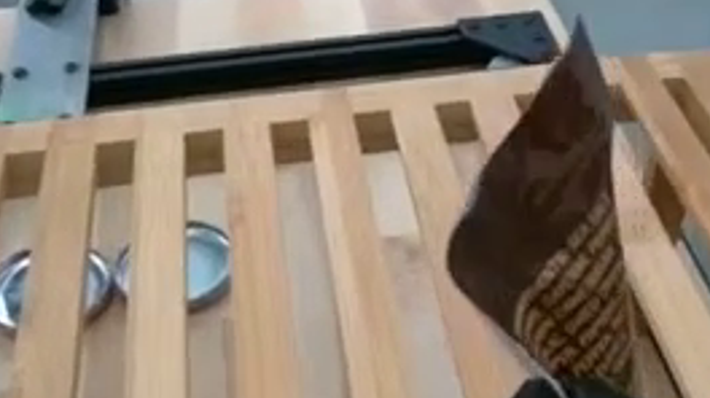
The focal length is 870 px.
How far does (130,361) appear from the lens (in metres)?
0.225

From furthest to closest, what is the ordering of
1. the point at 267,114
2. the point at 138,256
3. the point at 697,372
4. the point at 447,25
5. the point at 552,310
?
the point at 447,25, the point at 267,114, the point at 138,256, the point at 697,372, the point at 552,310

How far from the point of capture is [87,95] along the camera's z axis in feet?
1.854

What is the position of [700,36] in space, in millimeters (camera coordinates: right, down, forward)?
(784, -370, 1920)

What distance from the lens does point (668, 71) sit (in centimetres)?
30.4

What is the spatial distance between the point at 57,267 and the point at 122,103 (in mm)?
348

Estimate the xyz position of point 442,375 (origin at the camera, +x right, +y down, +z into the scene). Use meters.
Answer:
(0.023, 0.046, 0.225)

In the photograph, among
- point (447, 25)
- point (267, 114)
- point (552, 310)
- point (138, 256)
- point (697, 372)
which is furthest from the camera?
point (447, 25)

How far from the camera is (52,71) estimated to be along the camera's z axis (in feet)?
1.893

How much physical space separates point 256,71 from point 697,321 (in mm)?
410

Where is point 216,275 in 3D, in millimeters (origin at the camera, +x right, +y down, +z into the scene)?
(-40, 23, 265)

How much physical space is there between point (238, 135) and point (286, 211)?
3.0cm

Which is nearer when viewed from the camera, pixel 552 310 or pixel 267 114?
pixel 552 310

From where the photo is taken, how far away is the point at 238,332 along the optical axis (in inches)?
8.98

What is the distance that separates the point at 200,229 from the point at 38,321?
0.182 ft

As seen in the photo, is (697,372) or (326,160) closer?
(697,372)

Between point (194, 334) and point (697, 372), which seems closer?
point (697, 372)

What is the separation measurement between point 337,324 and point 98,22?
0.492m

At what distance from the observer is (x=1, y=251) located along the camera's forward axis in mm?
276

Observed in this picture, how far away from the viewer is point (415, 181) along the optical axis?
0.268 m

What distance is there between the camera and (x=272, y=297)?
23.6 centimetres

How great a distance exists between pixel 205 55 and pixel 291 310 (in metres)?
0.389

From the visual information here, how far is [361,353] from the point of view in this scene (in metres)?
0.218
